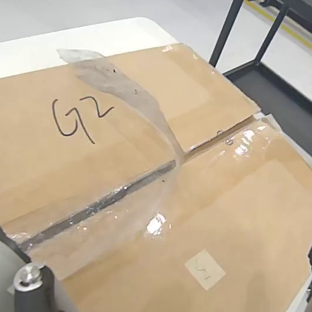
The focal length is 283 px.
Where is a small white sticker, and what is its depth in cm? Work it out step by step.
Location: (204, 271)
Endpoints: (193, 256), (216, 282)
Span in pixels = √((216 − 193)² + (282 − 256)²) = 35 px
Actual span ≈ 2.1 cm
Distance from the camera = focal length × actual span ÷ span in pixels = 283 × 2.1 ÷ 35 = 17.0 cm
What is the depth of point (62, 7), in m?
1.653
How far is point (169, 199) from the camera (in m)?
0.185
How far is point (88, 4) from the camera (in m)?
1.769
